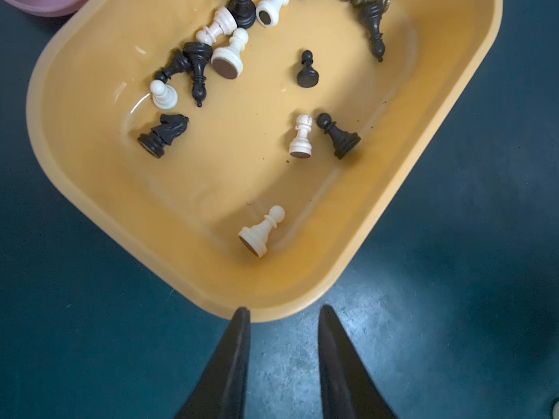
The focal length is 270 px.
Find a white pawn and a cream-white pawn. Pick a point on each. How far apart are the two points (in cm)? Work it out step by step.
White pawn: pixel (253, 235), depth ≈ 16.7 cm
Cream-white pawn: pixel (226, 58), depth ≈ 17.2 cm
Gap across the image ≈ 10.6 cm
Depth gap = 17.2 - 16.7 = 0.5 cm
Straight-line distance = √(gap across the image² + depth gap²) = √(10.6² + 0.5²) = 10.6 cm
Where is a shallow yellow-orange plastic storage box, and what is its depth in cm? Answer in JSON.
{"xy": [175, 205], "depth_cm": 17.5}
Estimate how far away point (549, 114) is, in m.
0.23
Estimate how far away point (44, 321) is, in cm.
16.3
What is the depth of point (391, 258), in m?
0.20
